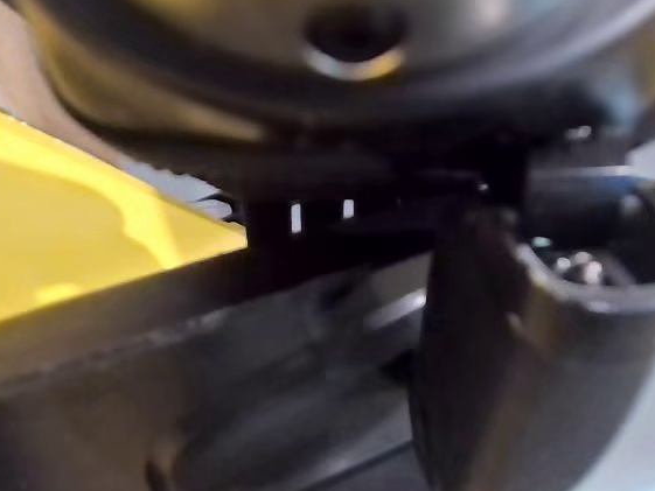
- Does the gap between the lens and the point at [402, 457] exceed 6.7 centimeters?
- yes
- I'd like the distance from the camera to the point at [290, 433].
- About 7.6 centimeters.
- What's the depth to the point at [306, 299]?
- Looks like 6.9 centimeters.
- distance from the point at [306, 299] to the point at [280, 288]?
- Just about 0.6 centimeters.
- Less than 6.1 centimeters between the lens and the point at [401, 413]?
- no
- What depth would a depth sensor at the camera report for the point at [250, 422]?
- The camera is 7.2 centimeters from the point at [250, 422].
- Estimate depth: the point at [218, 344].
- Estimated at 6.6 centimeters.
